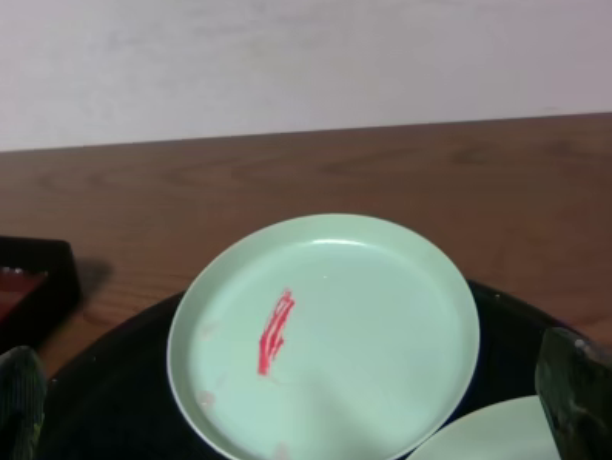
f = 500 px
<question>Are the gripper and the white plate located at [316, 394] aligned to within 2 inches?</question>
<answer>No.</answer>
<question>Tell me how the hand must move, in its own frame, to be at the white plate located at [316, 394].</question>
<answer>Right: 0.9 inches, down: 5.8 inches, forward: 5.5 inches.</answer>
